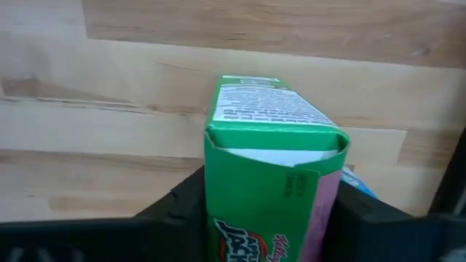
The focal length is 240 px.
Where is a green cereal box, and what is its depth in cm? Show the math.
Pixel: (273, 178)
Edges: (204, 168), (341, 168)
Size in pixels = 341 - 204 = 137 px
Actual size ~ 3.7 cm
Distance from the camera = focal length * actual size / size in pixels = 240 * 3.7 / 137 = 6.5 cm
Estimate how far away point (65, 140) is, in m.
0.187
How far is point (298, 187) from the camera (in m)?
0.060
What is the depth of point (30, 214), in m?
0.209
